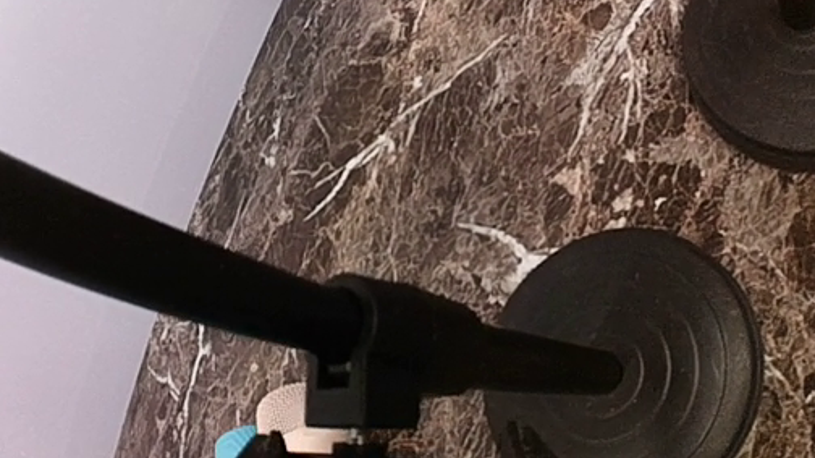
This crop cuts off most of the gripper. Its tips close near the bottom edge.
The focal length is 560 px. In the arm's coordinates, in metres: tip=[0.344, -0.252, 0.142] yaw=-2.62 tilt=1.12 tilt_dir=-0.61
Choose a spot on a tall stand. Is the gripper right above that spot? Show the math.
Tall stand: pixel (799, 15)
Where the gripper would land: (394, 456)
Gap right in the image ≈ 0.110 m
Gap up in the image ≈ 0.123 m
Image right, in the arm's axes = (cos(yaw), sin(yaw)) = (cos(-2.62), sin(-2.62)) = (-0.867, -0.498)
Image up, in the arm's axes = (-sin(yaw), cos(yaw)) = (0.498, -0.867)
Move = gap right × image right + gap up × image up = 0.110 × (-0.867, -0.498) + 0.123 × (0.498, -0.867) = (-0.034, -0.161) m
Target = tip + move = (0.344, -0.252) + (-0.034, -0.161) = (0.310, -0.413) m
Distance to move = √((-0.034)² + (-0.161)²) = 0.165 m
Lined up (within 0.02 m)? 0.165 ≥ 0.02, so no
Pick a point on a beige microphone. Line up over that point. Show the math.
Beige microphone: pixel (282, 410)
Where the gripper would land: (394, 456)
Gap right in the image ≈ -0.149 m
Gap up in the image ≈ 0.023 m
Image right, in the arm's axes = (cos(yaw), sin(yaw)) = (cos(-2.62), sin(-2.62)) = (-0.867, -0.498)
Image up, in the arm's axes = (-sin(yaw), cos(yaw)) = (0.498, -0.867)
Move = gap right × image right + gap up × image up = -0.149 × (-0.867, -0.498) + 0.023 × (0.498, -0.867) = (0.141, 0.054) m
Target = tip + move = (0.344, -0.252) + (0.141, 0.054) = (0.485, -0.198) m
Distance to move = √(0.141² + 0.054²) = 0.151 m
Lined up to begin with (within 0.02 m)? 0.151 ≥ 0.02, so no
